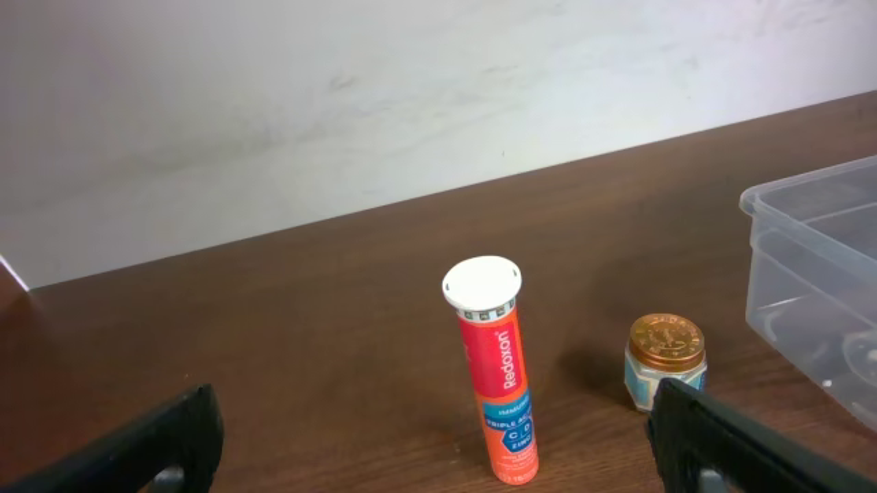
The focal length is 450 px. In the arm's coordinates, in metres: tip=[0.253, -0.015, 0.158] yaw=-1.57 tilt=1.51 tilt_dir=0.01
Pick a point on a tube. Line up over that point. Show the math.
Tube: pixel (496, 370)
Going straight down, the gripper lands: below the image
Error right in the image ≈ 0.011 m
Error up in the image ≈ 0.077 m
Image right, in the arm's axes = (cos(yaw), sin(yaw)) = (cos(-1.57), sin(-1.57)) = (0.001, -1.000)
Image up, in the arm's axes = (-sin(yaw), cos(yaw)) = (1.000, 0.001)
Move = error right · image right + error up · image up = 0.011 · (0.001, -1.000) + 0.077 · (1.000, 0.001) = (0.077, -0.011) m
New position = tip + move = (0.253, -0.015) + (0.077, -0.011) = (0.330, -0.026) m
Distance to move = √(0.077² + (-0.011)²) = 0.078 m
Already lined up (within 0.02 m)? 0.078 ≥ 0.02, so no
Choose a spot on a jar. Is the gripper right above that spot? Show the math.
Jar: pixel (663, 359)
Going straight down, the gripper lands: below the image
Error right in the image ≈ 0.100 m
Error up in the image ≈ 0.112 m
Image right, in the arm's axes = (cos(yaw), sin(yaw)) = (cos(-1.57), sin(-1.57)) = (0.001, -1.000)
Image up, in the arm's axes = (-sin(yaw), cos(yaw)) = (1.000, 0.001)
Move = error right · image right + error up · image up = 0.100 · (0.001, -1.000) + 0.112 · (1.000, 0.001) = (0.112, -0.100) m
New position = tip + move = (0.253, -0.015) + (0.112, -0.100) = (0.365, -0.115) m
Distance to move = √(0.112² + (-0.100)²) = 0.150 m
Lined up (within 0.02 m)? 0.150 ≥ 0.02, so no
